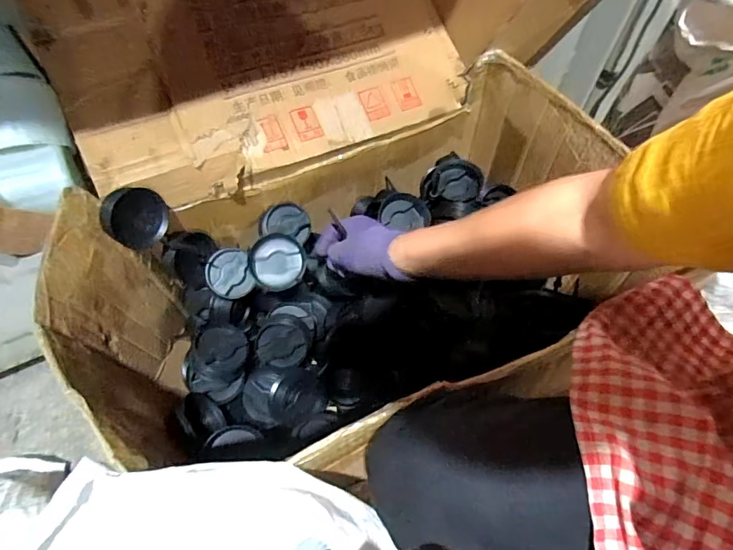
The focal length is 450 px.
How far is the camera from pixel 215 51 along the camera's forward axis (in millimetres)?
625

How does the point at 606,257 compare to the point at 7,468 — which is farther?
the point at 7,468

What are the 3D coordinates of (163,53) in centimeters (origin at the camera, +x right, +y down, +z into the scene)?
(-27.1, -29.7, 60.4)

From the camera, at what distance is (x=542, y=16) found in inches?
22.81

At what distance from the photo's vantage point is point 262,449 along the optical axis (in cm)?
55.4

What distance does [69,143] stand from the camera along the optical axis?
1.799 ft

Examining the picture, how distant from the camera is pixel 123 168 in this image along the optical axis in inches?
22.26

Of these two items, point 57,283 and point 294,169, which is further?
point 294,169

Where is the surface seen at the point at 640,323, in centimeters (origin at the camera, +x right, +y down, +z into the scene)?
(25.0, 4.4, 41.2)

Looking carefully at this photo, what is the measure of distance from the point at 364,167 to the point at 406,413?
1.461 ft

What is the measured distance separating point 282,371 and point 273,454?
0.338 feet

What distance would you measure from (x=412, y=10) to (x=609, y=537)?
719 millimetres

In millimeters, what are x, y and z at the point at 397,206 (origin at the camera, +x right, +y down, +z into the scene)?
(46, -101, 665)

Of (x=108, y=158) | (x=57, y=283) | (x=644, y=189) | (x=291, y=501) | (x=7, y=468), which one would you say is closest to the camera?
(x=644, y=189)

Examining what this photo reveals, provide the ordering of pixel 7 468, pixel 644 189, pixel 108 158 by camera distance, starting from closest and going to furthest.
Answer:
pixel 644 189
pixel 108 158
pixel 7 468

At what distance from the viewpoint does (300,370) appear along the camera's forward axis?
0.598 meters

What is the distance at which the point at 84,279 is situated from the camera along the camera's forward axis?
507 millimetres

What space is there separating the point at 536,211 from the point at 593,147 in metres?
0.268

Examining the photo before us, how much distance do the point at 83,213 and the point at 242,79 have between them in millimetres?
283

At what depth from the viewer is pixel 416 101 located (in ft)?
2.233

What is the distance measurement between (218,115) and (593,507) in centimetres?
59.2

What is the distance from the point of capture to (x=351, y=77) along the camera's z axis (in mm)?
669
